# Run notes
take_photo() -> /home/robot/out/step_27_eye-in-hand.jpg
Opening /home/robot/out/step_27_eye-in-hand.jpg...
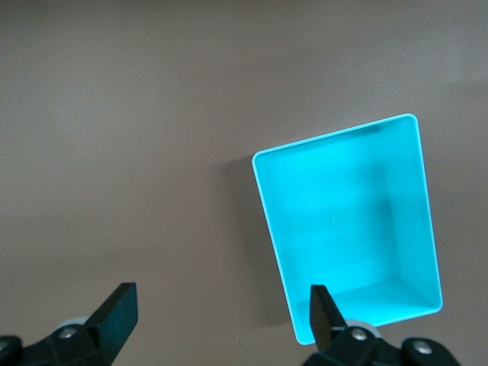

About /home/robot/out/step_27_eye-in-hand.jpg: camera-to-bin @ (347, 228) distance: 541 mm
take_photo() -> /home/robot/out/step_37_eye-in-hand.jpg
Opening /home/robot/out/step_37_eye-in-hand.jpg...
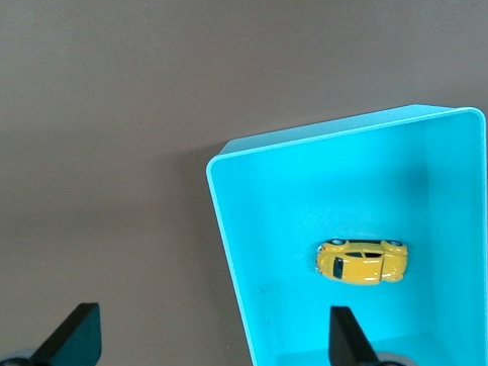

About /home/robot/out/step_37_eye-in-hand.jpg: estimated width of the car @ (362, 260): 48 mm
